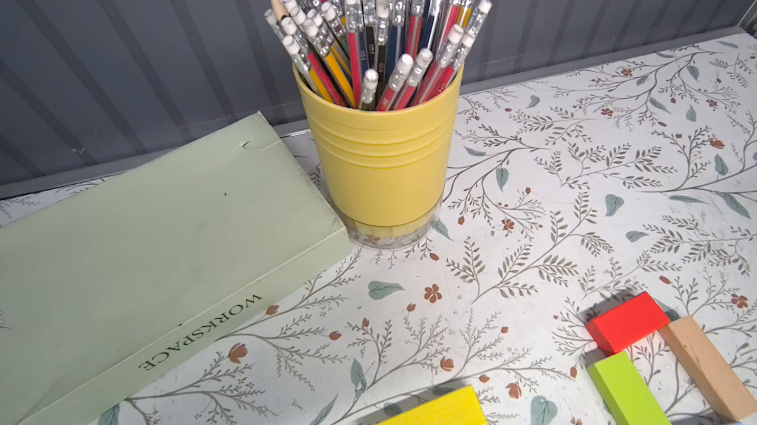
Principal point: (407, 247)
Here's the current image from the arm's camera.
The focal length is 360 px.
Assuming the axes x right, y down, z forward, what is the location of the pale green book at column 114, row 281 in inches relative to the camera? (-9.2, 0.9, 11.2)
